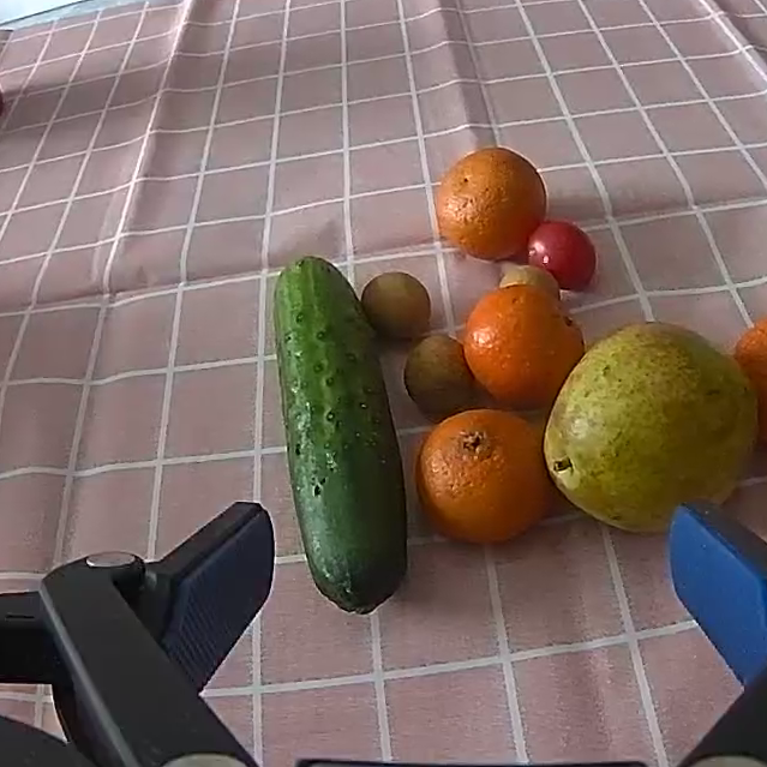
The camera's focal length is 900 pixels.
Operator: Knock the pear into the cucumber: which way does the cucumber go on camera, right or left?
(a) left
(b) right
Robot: a
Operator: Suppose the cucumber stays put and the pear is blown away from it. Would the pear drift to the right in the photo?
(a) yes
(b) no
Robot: a
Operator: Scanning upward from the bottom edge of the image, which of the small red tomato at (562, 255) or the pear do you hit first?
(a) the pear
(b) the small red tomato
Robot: a
